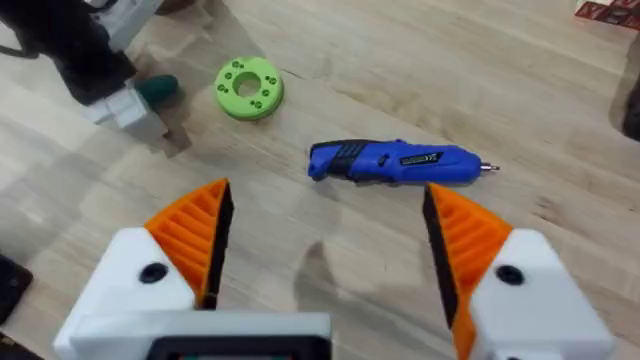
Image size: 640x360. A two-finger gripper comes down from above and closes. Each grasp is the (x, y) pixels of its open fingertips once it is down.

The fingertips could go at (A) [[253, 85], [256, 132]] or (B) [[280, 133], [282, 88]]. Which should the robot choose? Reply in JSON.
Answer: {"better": "A", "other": "finger_hits_object"}

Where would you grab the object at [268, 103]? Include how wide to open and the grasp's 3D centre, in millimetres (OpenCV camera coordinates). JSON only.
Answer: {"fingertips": [[252, 91], [286, 74]], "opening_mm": 52, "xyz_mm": [-75, -124, 498]}

